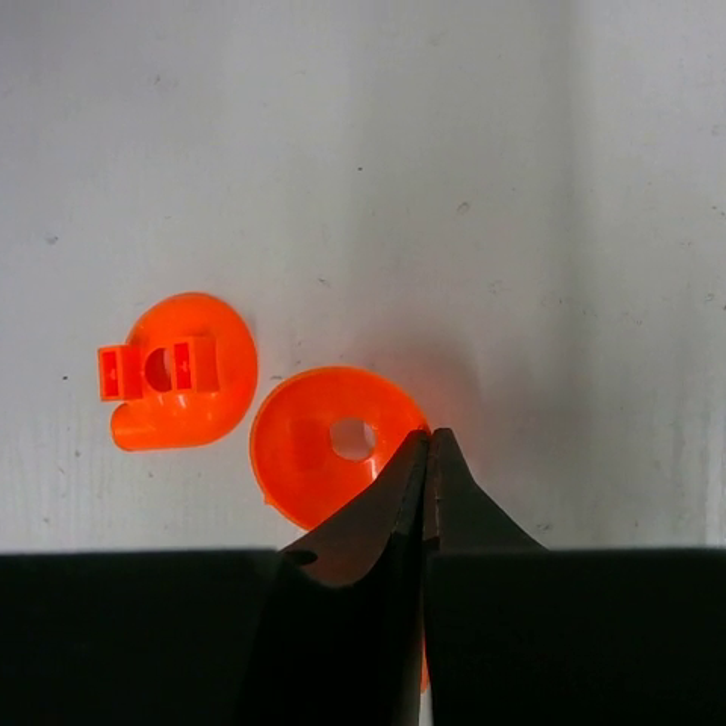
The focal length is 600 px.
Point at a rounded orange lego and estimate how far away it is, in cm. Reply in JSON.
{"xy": [307, 468], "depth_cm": 16.7}
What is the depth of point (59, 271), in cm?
19.6
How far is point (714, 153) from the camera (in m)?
0.151
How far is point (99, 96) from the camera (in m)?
0.193
